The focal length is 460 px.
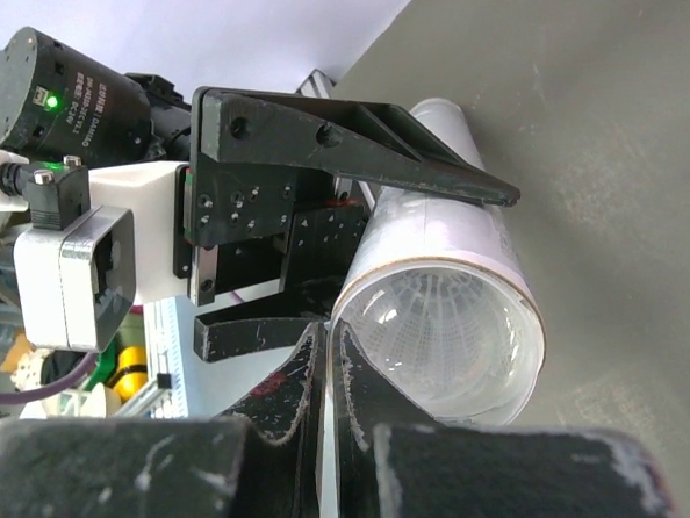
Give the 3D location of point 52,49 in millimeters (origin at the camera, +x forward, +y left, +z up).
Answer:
(191, 123, 88)

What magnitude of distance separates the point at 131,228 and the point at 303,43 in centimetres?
58.7

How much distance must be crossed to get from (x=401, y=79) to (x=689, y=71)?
0.308 meters

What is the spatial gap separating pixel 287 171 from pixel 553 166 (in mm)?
310

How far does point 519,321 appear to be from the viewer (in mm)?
141

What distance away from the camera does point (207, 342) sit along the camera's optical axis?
0.618 ft

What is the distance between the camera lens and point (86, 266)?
13.7 cm

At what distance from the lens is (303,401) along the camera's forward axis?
84 mm

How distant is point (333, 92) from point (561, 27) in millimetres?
323

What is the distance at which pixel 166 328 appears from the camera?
33.37 inches

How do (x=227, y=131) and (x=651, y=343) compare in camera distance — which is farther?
(x=651, y=343)

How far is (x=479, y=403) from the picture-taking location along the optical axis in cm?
15.2

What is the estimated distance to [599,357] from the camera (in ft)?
1.160

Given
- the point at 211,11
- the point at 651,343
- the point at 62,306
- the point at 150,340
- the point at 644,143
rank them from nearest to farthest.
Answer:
the point at 62,306, the point at 651,343, the point at 644,143, the point at 211,11, the point at 150,340

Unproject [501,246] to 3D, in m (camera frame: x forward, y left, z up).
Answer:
(0.155, -0.053, 0.004)

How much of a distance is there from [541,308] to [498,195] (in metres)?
0.251

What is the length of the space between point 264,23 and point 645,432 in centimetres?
63.5

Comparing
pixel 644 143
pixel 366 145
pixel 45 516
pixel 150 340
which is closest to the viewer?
pixel 45 516

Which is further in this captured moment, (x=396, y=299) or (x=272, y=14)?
(x=272, y=14)

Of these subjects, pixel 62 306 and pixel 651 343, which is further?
pixel 651 343

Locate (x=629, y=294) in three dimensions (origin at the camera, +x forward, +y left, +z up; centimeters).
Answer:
(35.0, -22.0, -2.7)

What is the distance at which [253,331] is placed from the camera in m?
0.197

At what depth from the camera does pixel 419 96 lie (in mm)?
549
